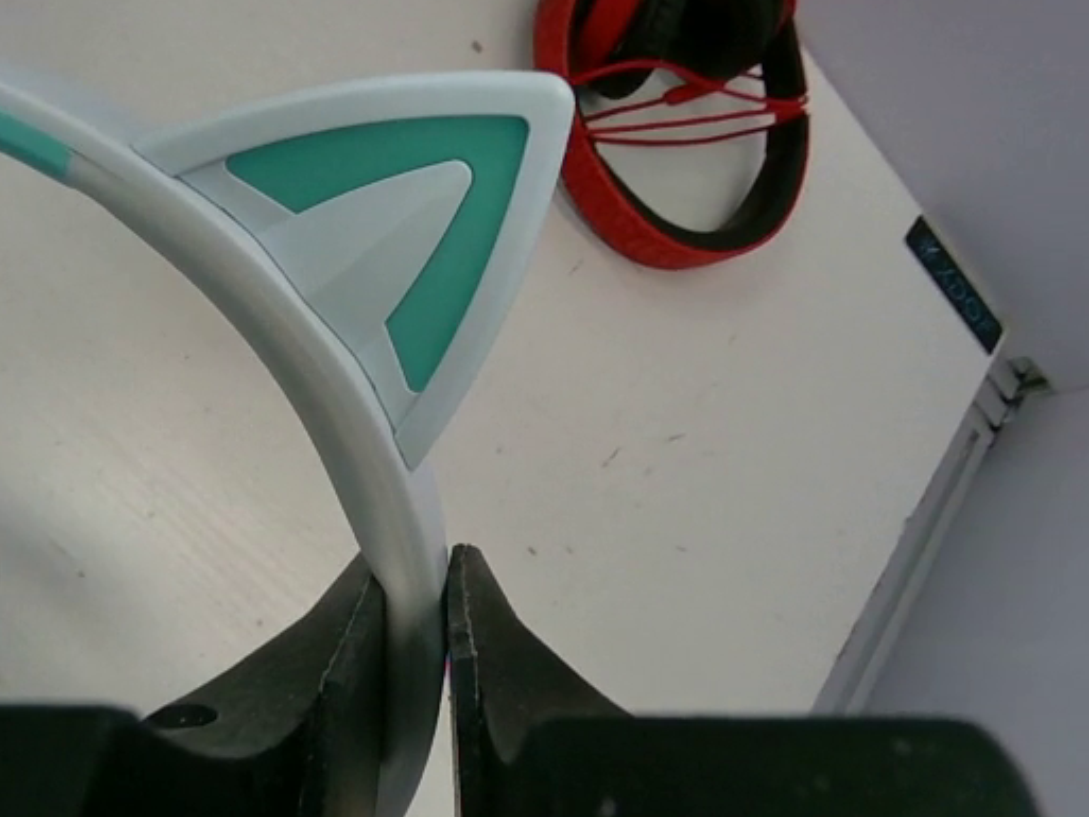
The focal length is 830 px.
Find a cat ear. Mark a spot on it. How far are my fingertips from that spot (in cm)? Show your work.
Where the fingertips would meet: pixel (421, 563), depth ≈ 14.9 cm
Cat ear: pixel (398, 194), depth ≈ 10.4 cm
Ahead = object depth - fingertip depth = 10.4 - 14.9 = -4.5 cm
Right of the fingertips ≈ -0.1 cm
Down from the fingertips ≈ -5.1 cm
Straight-line distance = √(ahead² + right² + down²) = √((-4.5)² + (-0.1)² + (-5.1)²) = 6.8 cm
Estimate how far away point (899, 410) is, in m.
0.54
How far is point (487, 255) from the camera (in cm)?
10.6
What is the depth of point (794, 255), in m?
0.52
